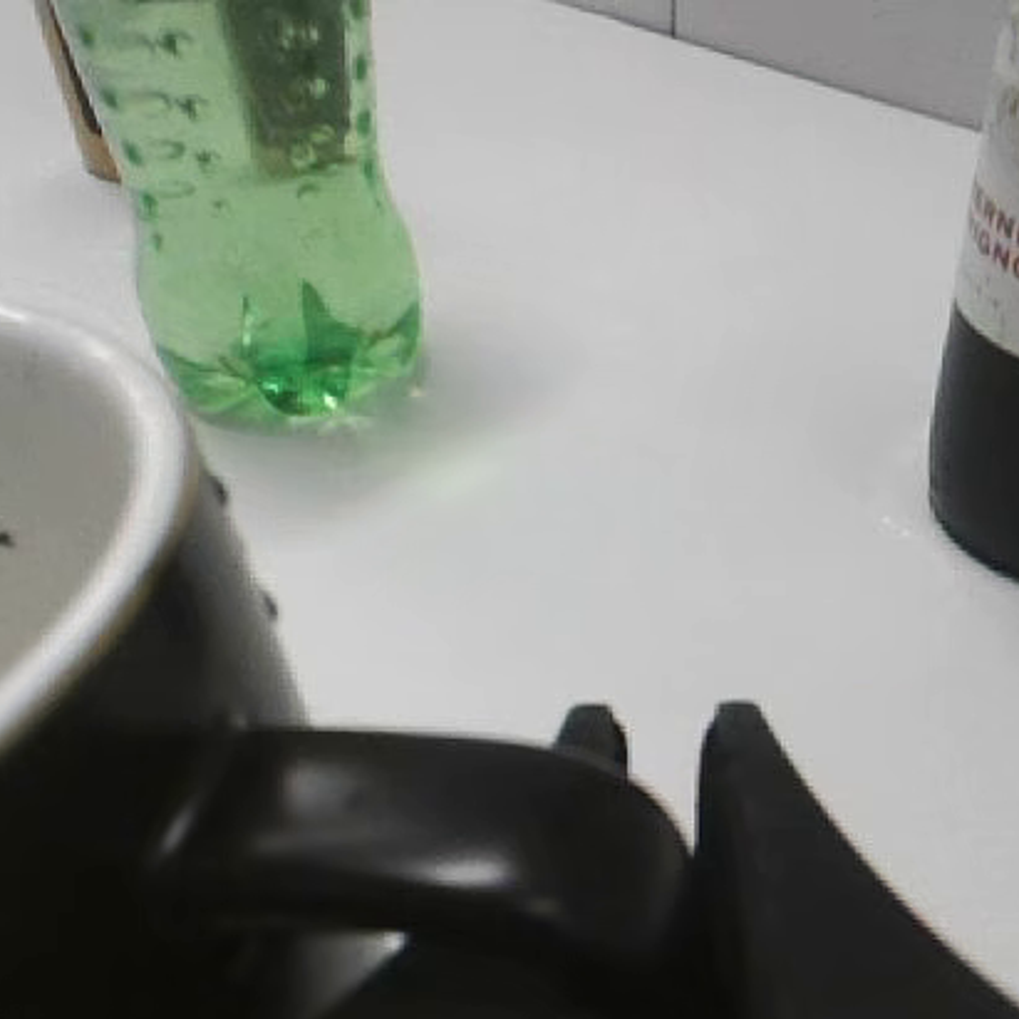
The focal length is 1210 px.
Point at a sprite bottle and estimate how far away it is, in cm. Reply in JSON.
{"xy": [281, 286], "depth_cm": 25.2}
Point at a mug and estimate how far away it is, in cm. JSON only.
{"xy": [142, 873], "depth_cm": 7.2}
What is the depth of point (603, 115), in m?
0.413
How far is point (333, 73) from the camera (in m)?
0.233
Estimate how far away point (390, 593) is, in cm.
23.0
